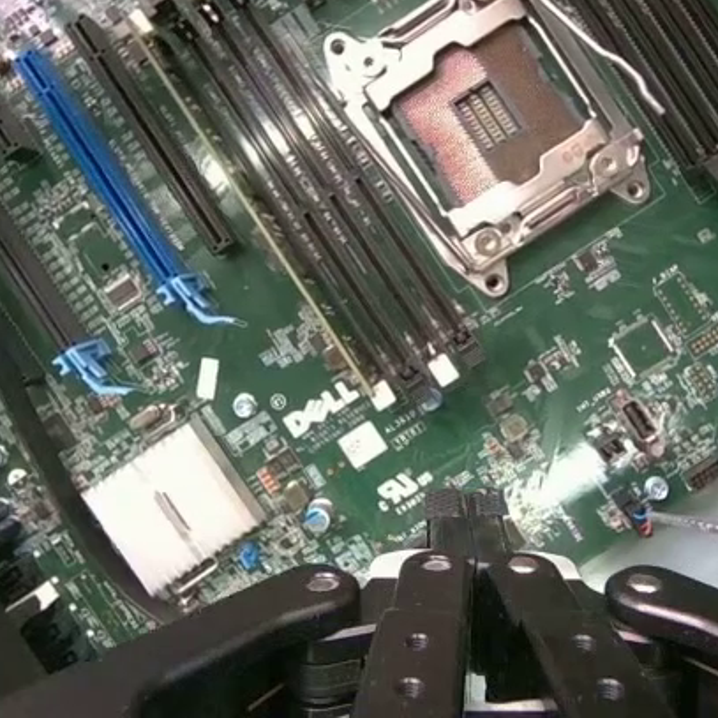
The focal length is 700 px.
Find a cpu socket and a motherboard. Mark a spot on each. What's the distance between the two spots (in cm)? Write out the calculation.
Cpu socket: pixel (480, 101), depth ≈ 23.0 cm
Motherboard: pixel (295, 205), depth ≈ 22.9 cm
Difference across the image ≈ 7.0 cm
Depth difference = 23.0 - 22.9 = 0.1 cm
Total distance = sqrt(difference across the image^2 + depth difference^2) = sqrt(7.0^2 + 0.1^2) = 7.0 cm
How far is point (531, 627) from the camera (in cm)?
8.9
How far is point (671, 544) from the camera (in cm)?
24.8
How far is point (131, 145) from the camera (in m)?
0.234
